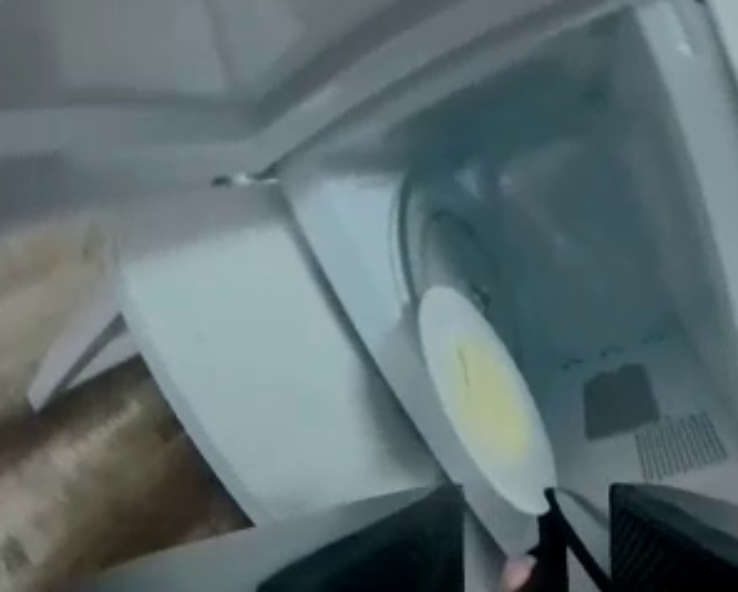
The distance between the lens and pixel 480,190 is 15.7 in.
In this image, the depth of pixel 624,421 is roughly 10.2 in.
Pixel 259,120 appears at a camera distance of 6.6 in.
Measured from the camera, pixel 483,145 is 15.2 in away.
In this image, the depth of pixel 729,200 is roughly 4.3 in.
